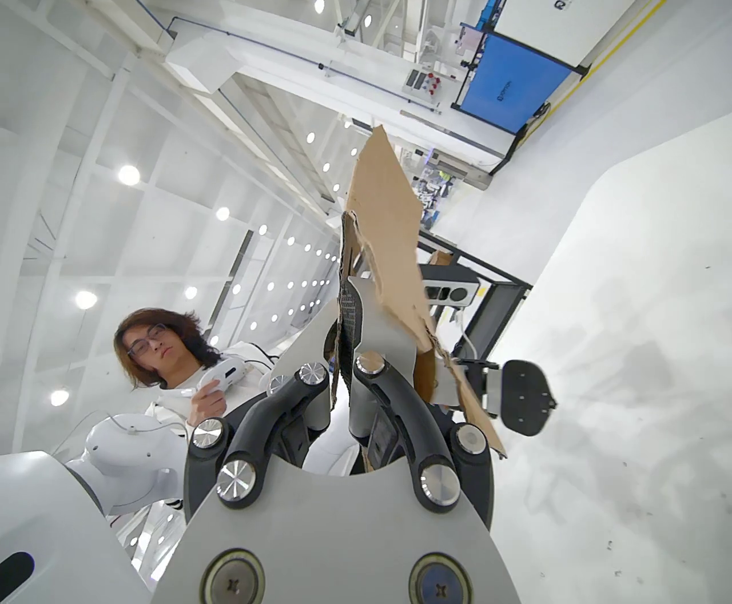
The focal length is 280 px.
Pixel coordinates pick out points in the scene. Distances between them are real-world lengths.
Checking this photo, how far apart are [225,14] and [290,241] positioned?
3.529 metres

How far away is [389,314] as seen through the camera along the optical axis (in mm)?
101

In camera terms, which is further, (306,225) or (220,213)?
(306,225)

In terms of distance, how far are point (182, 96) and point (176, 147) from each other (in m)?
0.591

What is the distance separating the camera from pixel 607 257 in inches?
13.54

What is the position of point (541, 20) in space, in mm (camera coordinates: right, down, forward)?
(1810, -2533, 2236)

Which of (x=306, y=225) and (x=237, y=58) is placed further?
(x=306, y=225)

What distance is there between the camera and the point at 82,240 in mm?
2754

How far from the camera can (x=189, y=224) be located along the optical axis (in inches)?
147.14

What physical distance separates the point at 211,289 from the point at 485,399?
4.827 m

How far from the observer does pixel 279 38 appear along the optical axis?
3.095m

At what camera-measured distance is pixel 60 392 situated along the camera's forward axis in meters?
3.030

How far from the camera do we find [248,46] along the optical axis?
3.123 metres

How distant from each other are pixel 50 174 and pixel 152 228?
1.062m

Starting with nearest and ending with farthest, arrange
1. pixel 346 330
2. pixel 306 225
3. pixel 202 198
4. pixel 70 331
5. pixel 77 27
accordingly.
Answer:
pixel 346 330
pixel 77 27
pixel 70 331
pixel 202 198
pixel 306 225

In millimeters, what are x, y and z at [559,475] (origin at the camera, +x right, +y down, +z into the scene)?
(223, 192, 267)

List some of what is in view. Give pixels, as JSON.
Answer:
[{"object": "torn cardboard", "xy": [382, 229]}]

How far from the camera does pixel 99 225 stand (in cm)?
284.0
